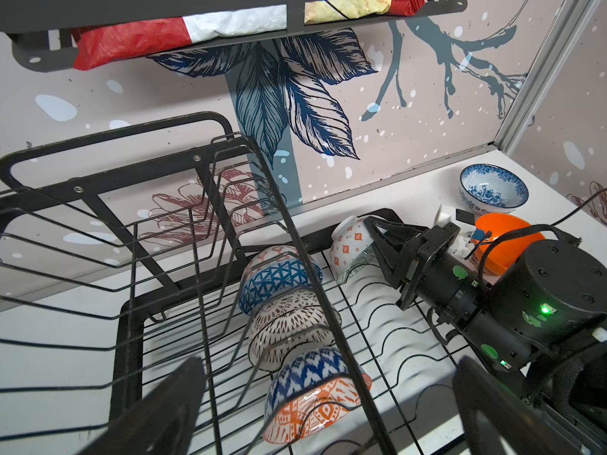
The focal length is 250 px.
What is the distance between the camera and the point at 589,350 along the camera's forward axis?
0.539 feet

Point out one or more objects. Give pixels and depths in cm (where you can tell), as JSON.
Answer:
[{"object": "black wire dish rack", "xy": [127, 355]}, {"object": "red-orange patterned bowl", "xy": [309, 397], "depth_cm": 23.0}, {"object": "grey-green patterned bowl", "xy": [347, 243], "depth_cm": 33.8}, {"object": "blue triangle-patterned bowl", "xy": [275, 275], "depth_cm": 31.4}]

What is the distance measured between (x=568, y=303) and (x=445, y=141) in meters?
0.533

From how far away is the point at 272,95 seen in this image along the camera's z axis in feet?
1.332

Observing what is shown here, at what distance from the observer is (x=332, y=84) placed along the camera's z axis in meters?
0.424

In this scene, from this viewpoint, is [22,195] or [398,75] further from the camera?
[398,75]

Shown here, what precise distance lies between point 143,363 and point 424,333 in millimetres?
389

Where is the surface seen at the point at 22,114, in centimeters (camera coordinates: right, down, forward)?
(-32.9, -12.6, 33.0)

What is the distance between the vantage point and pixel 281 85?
401 mm

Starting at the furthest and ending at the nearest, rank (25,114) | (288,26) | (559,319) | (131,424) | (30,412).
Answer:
(30,412), (25,114), (288,26), (559,319), (131,424)

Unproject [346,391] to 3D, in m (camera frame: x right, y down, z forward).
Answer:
(0.044, 0.152, 0.253)

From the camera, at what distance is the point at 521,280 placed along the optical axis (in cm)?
17.9

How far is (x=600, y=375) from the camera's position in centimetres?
17.8

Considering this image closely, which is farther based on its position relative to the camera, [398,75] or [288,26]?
[398,75]

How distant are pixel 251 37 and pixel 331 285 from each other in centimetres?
30.9

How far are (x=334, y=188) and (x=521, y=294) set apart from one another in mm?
425

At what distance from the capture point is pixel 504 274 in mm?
202

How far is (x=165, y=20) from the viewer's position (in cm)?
18.5
